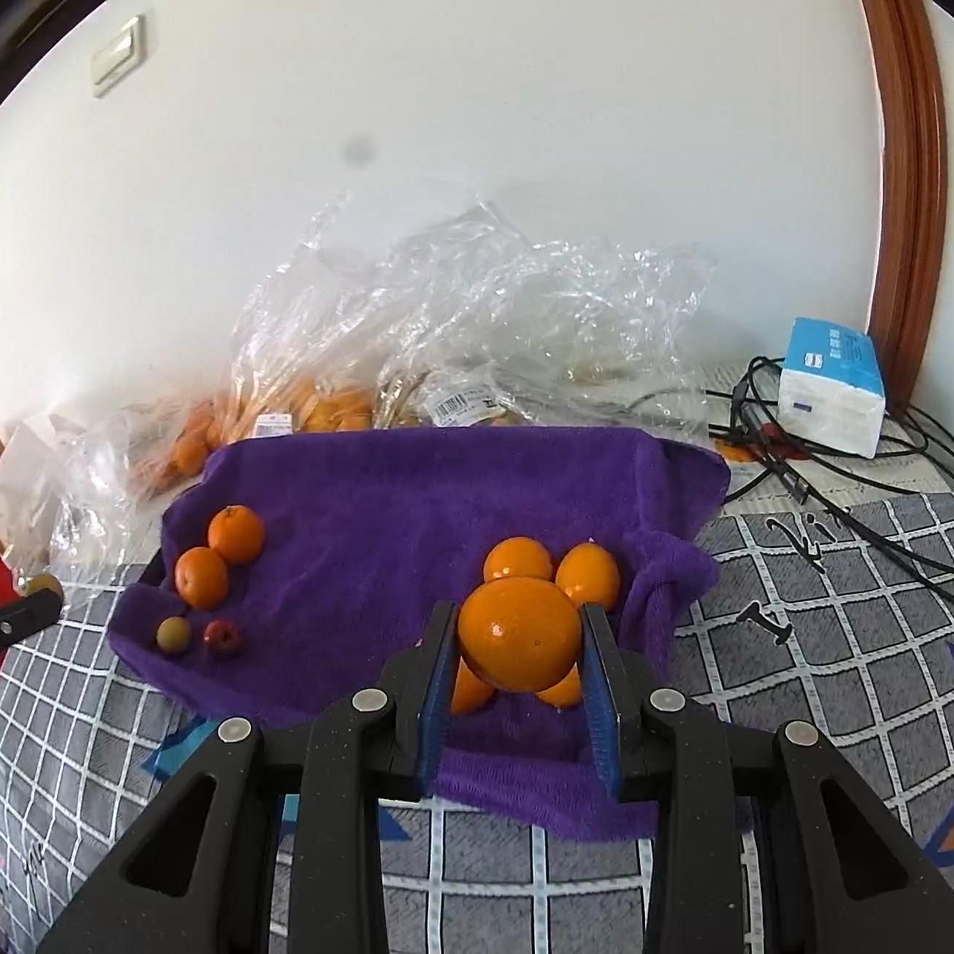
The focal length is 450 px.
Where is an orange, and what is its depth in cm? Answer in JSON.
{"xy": [519, 630], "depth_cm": 10.0}
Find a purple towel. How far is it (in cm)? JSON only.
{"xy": [381, 525], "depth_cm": 28.0}
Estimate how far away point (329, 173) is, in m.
0.300
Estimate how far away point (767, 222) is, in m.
0.319
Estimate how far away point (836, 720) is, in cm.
14.9
